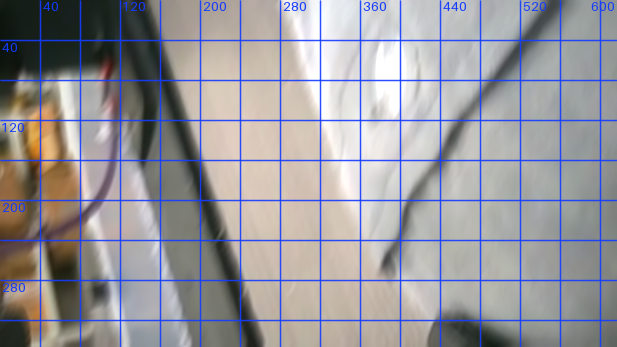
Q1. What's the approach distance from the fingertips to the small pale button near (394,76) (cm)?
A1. about 2.3 centimeters

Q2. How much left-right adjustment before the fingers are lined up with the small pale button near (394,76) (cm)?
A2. 3.0 centimeters to the right

